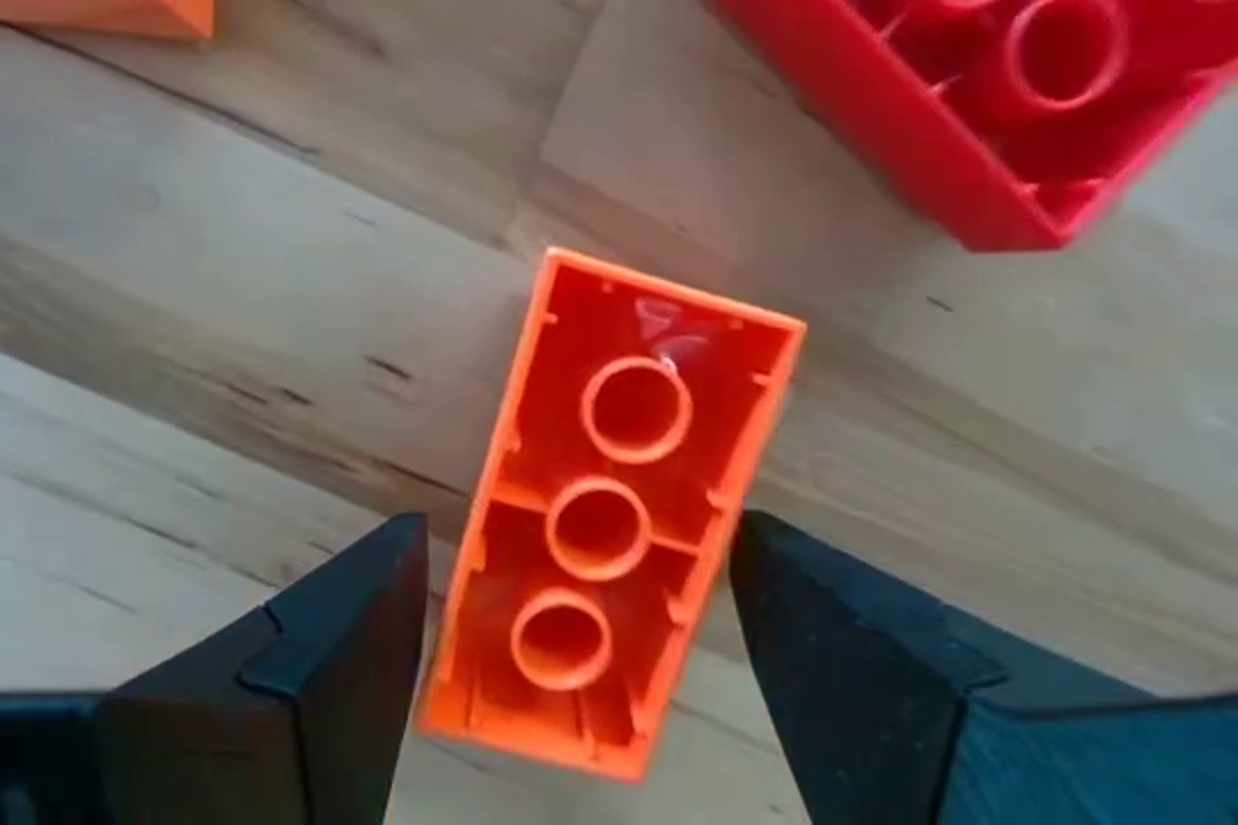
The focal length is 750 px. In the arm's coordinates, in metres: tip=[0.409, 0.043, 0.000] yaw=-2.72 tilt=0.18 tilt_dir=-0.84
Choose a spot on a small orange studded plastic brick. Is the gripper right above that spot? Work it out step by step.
Small orange studded plastic brick: pixel (615, 539)
Spot straight below the gripper: (592, 540)
Offset right in the picture ≈ 0.002 m
Offset up in the picture ≈ 0.005 m
Picture right, in the arm's axes = (cos(yaw), sin(yaw)) = (cos(-2.72), sin(-2.72)) = (-0.912, -0.409)
Picture up, in the arm's axes = (-sin(yaw), cos(yaw)) = (0.409, -0.912)
Move = offset right * picture right + offset up * picture up = 0.002 * (-0.912, -0.409) + 0.005 * (0.409, -0.912) = (0.000, -0.005) m
Goal = tip + move = (0.409, 0.043) + (0.000, -0.005) = (0.409, 0.038) m
Distance to move = sqrt(0.000^2 + (-0.005)^2) = 0.005 m
Lined up (within 0.02 m)? 0.005 < 0.02, so yes
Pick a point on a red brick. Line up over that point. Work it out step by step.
Red brick: pixel (964, 104)
Spot straight below the gripper: (592, 540)
Offset right in the picture ≈ 0.042 m
Offset up in the picture ≈ 0.059 m
Picture right, in the arm's axes = (cos(yaw), sin(yaw)) = (cos(-2.72), sin(-2.72)) = (-0.912, -0.409)
Picture up, in the arm's axes = (-sin(yaw), cos(yaw)) = (0.409, -0.912)
Move = offset right * picture right + offset up * picture up = 0.042 * (-0.912, -0.409) + 0.059 * (0.409, -0.912) = (-0.014, -0.071) m
Goal = tip + move = (0.409, 0.043) + (-0.014, -0.071) = (0.395, -0.028) m
Distance to move = sqrt((-0.014)^2 + (-0.071)^2) = 0.072 m
Lined up to begin with (within 0.02 m)? 0.072 >= 0.02, so no
